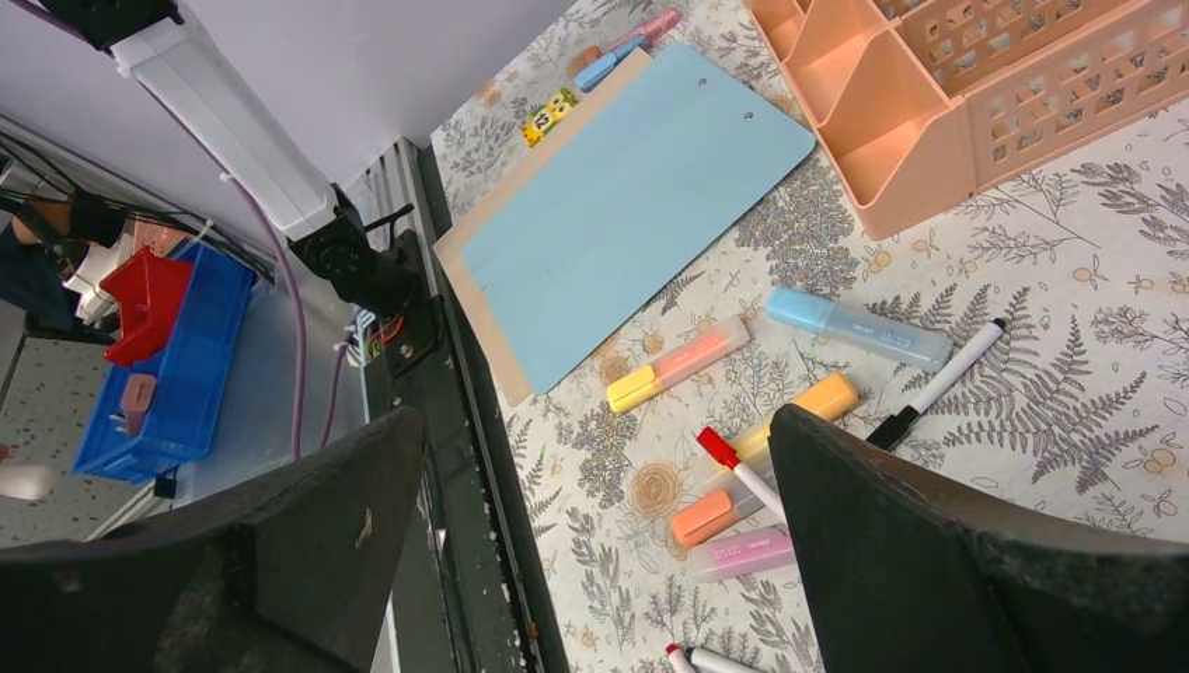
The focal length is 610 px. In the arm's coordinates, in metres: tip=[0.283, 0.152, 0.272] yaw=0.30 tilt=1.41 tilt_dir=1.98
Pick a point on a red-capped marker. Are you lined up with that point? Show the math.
Red-capped marker: pixel (719, 449)
Going straight down, the gripper lands at: (851, 565)
Gap right in the image ≈ -0.061 m
Gap up in the image ≈ 0.073 m
Image right, in the arm's axes = (cos(yaw), sin(yaw)) = (cos(0.30), sin(0.30)) = (0.955, 0.296)
Image up, in the arm's axes = (-sin(yaw), cos(yaw)) = (-0.296, 0.955)
Move = gap right × image right + gap up × image up = -0.061 × (0.955, 0.296) + 0.073 × (-0.296, 0.955) = (-0.080, 0.052) m
Goal = tip + move = (0.283, 0.152) + (-0.080, 0.052) = (0.203, 0.204) m
Distance to move = √((-0.080)² + 0.052²) = 0.095 m
Lined up (within 0.02 m)? 0.095 ≥ 0.02, so no
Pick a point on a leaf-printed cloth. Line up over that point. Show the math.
Leaf-printed cloth: pixel (1055, 431)
Going straight down, the gripper lands at: (851, 565)
Gap right in the image ≈ 0.117 m
Gap up in the image ≈ 0.058 m
Image right, in the arm's axes = (cos(yaw), sin(yaw)) = (cos(0.30), sin(0.30)) = (0.955, 0.296)
Image up, in the arm's axes = (-sin(yaw), cos(yaw)) = (-0.296, 0.955)
Move = gap right × image right + gap up × image up = 0.117 × (0.955, 0.296) + 0.058 × (-0.296, 0.955) = (0.095, 0.090) m
Goal = tip + move = (0.283, 0.152) + (0.095, 0.090) = (0.378, 0.242) m
Distance to move = √(0.095² + 0.090²) = 0.131 m
Lined up before the move (within 0.02 m)? 0.131 ≥ 0.02, so no
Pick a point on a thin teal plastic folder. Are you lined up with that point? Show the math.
Thin teal plastic folder: pixel (687, 147)
Going straight down, the gripper lands at: (851, 565)
Gap right in the image ≈ -0.067 m
Gap up in the image ≈ 0.355 m
Image right, in the arm's axes = (cos(yaw), sin(yaw)) = (cos(0.30), sin(0.30)) = (0.955, 0.296)
Image up, in the arm's axes = (-sin(yaw), cos(yaw)) = (-0.296, 0.955)
Move = gap right × image right + gap up × image up = -0.067 × (0.955, 0.296) + 0.355 × (-0.296, 0.955) = (-0.169, 0.319) m
Goal = tip + move = (0.283, 0.152) + (-0.169, 0.319) = (0.114, 0.471) m
Distance to move = √((-0.169)² + 0.319²) = 0.361 m
Lined up (within 0.02 m)? 0.361 ≥ 0.02, so no
